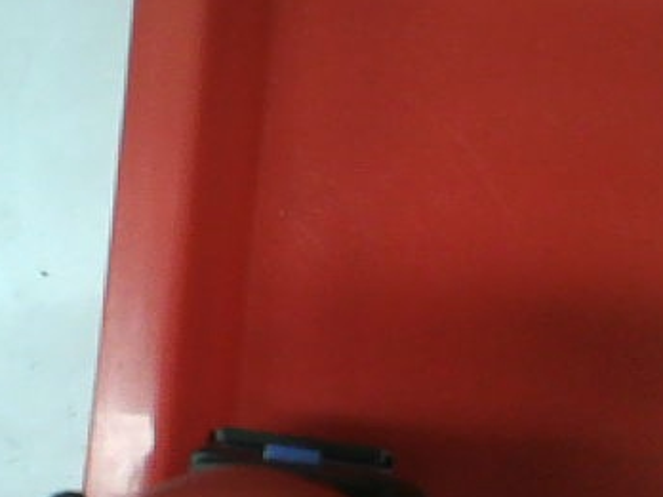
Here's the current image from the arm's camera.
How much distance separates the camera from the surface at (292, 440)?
135 mm
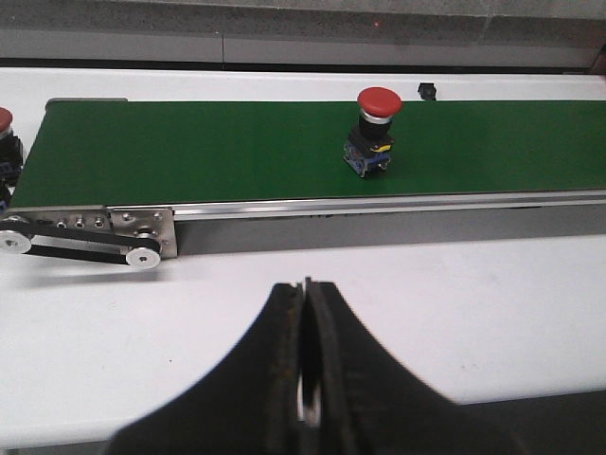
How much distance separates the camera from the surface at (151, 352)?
372 mm
